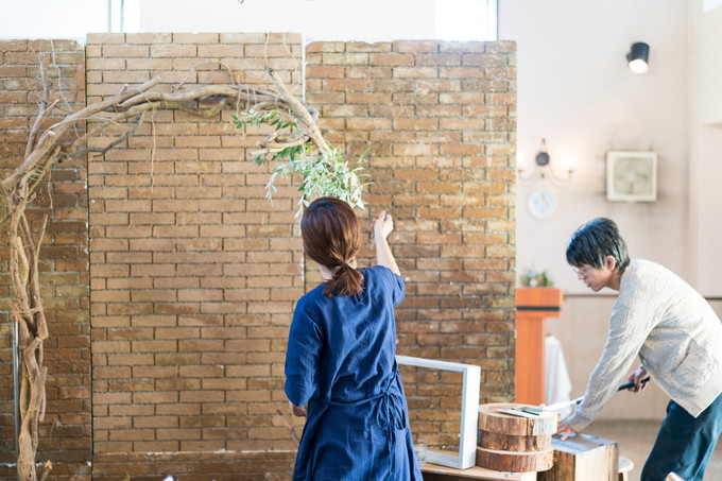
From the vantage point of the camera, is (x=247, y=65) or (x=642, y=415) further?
(x=642, y=415)

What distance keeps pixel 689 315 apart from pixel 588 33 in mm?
5141

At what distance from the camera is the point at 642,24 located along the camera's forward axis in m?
7.52

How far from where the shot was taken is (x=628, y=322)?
3.02m

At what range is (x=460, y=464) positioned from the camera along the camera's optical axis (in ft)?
10.1

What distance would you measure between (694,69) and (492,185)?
152 inches

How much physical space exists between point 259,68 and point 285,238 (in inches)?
38.1

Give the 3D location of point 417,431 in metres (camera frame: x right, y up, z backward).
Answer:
(0.33, -1.10, -4.59)

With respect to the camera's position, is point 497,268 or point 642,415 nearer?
point 497,268

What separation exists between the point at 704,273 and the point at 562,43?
2508mm

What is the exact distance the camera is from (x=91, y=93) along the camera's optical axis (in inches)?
176

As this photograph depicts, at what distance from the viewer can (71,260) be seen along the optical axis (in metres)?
4.50

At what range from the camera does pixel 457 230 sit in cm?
457

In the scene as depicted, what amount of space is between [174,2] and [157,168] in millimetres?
2338

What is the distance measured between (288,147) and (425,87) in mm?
1282

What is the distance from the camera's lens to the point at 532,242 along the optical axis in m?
7.65

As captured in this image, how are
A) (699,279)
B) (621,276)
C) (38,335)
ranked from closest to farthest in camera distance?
1. (621,276)
2. (38,335)
3. (699,279)

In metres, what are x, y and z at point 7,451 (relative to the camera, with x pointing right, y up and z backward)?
(-2.01, -1.20, -4.53)

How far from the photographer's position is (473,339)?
4582mm

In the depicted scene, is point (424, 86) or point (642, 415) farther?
point (642, 415)

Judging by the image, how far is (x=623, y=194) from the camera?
24.7ft

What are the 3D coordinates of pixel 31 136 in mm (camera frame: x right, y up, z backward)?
(-1683, 531, -4062)

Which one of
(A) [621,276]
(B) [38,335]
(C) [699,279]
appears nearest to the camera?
(A) [621,276]
